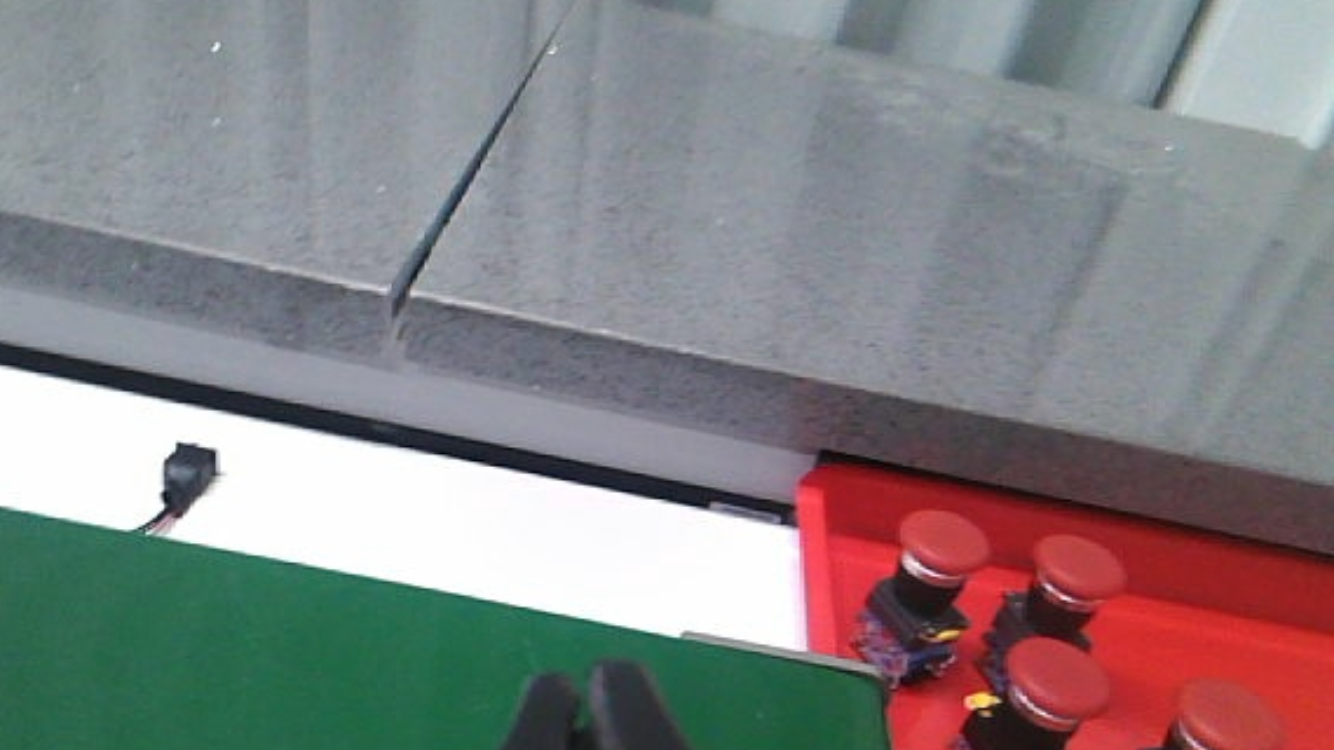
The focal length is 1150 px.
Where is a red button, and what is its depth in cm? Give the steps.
Position in the image: (945, 542)
Opposite edges: (901, 543), (988, 543)
Size in pixels = 988 − 901 = 87 px
True size ≈ 3.7 cm
Depth = focal length × true size / size in pixels = 1150 × 3.7 / 87 = 48.9 cm
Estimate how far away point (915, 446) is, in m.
0.557
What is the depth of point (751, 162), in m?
0.765
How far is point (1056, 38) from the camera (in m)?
1.097
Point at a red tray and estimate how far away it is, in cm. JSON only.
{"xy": [1217, 605], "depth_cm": 59.4}
